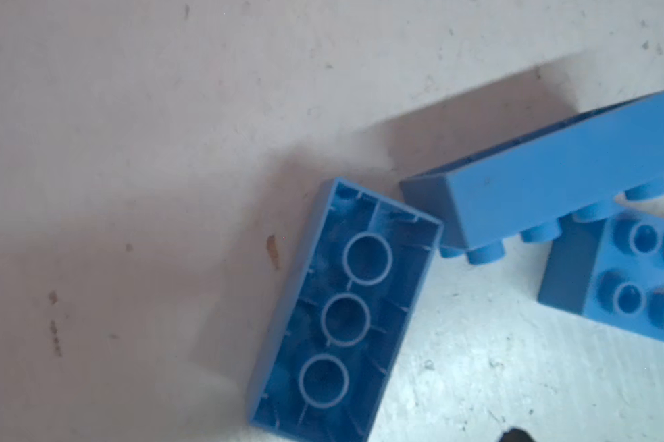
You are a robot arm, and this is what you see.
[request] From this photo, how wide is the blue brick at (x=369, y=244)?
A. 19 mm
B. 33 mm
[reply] B. 33 mm
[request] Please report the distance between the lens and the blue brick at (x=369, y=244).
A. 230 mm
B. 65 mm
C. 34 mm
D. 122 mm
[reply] D. 122 mm
